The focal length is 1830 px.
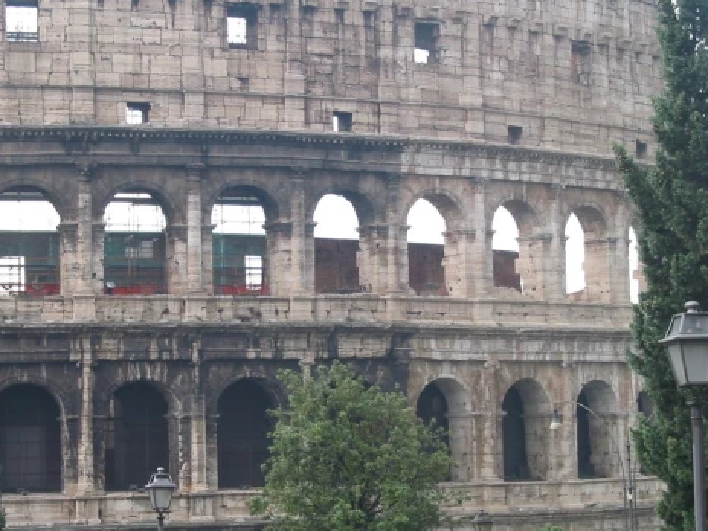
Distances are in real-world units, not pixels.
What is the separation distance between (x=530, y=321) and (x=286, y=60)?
1003 centimetres

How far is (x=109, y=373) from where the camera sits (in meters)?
45.2

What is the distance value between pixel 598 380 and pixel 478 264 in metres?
5.23

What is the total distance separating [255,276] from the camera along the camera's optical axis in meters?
48.6

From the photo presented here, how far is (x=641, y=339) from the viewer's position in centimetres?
2500

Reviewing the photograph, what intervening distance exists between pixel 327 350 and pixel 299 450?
891 centimetres

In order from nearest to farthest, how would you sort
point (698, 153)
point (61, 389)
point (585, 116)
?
point (698, 153), point (61, 389), point (585, 116)

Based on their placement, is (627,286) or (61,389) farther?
(627,286)

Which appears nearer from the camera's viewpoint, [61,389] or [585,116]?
[61,389]

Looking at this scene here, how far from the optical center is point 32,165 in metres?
45.7

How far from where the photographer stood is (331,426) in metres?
38.1

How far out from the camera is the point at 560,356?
51.0 m

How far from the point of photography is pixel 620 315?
52.8m

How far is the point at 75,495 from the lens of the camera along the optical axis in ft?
146

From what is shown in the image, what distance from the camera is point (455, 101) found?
165ft

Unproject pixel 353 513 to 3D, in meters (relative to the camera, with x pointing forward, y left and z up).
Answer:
(37.29, 0.02, -5.06)

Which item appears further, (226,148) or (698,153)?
(226,148)

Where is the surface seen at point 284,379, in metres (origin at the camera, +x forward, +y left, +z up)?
(41.53, 1.58, -2.59)

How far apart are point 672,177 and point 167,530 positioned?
22798 mm

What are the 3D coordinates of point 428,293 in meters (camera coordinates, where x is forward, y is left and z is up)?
(51.26, -2.07, -0.79)

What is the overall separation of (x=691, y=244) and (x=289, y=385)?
58.4 ft

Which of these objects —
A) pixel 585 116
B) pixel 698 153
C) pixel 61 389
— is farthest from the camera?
pixel 585 116

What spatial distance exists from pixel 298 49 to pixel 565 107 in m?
8.81
